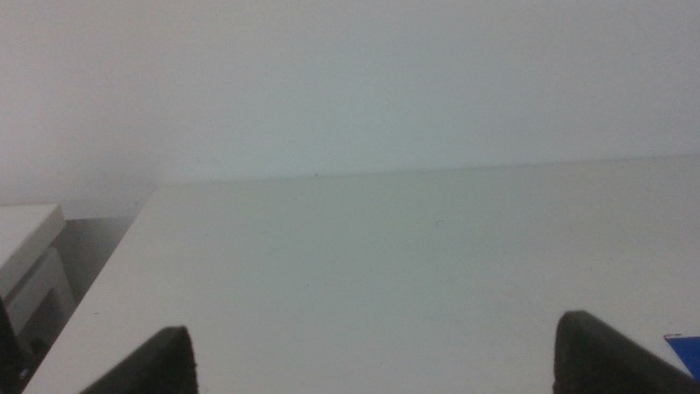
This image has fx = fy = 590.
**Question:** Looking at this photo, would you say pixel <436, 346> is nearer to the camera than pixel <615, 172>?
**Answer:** yep

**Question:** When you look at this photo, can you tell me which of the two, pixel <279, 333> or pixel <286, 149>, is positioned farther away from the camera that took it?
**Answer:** pixel <286, 149>

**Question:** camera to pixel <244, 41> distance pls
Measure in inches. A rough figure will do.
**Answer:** approximately 23 inches

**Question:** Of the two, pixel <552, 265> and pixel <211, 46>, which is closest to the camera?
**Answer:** pixel <552, 265>

